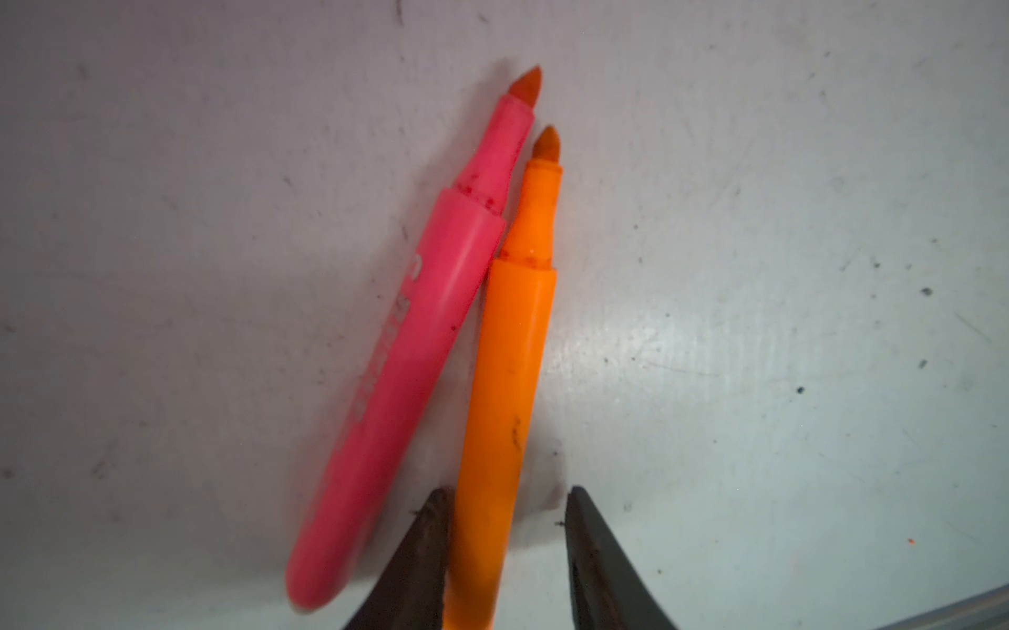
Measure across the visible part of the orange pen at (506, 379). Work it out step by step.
Actual size ≈ 1.4 cm
Edge pixels: (474, 374), (537, 384)
Size in pixels = √((537 − 474)² + (384 − 374)²) = 64 px
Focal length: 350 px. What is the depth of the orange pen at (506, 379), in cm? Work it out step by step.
Depth = focal length × actual size ÷ size in pixels = 350 × 1.4 ÷ 64 = 7.7 cm
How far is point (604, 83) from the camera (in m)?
0.08
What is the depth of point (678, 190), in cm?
8.5
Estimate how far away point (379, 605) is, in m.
0.06
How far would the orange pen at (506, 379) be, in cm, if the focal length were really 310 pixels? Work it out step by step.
Depth = focal length × actual size ÷ size in pixels = 310 × 1.4 ÷ 64 = 6.8 cm
